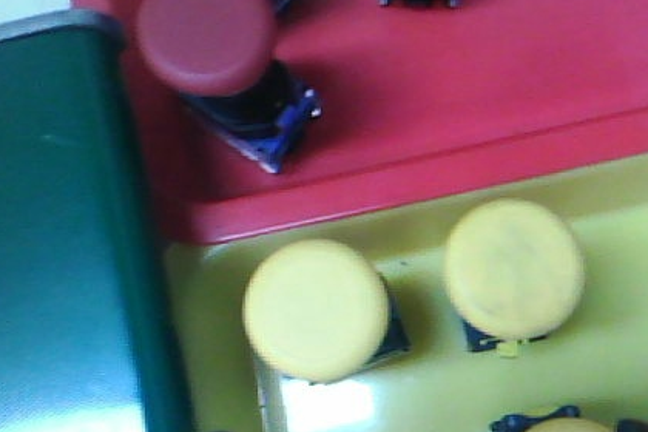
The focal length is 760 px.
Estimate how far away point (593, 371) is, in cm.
27.4
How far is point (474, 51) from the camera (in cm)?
29.4
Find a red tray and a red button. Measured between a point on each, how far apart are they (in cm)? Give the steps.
Red tray: pixel (602, 42), depth ≈ 29.3 cm
Red button: pixel (204, 19), depth ≈ 21.5 cm
Gap in the image plane ≈ 13.2 cm
Depth gap = 29.3 − 21.5 = 7.8 cm
Distance = √(gap in the image plane² + depth gap²) = √(13.2² + 7.8²) = 15.3 cm
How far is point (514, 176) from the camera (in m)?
0.255
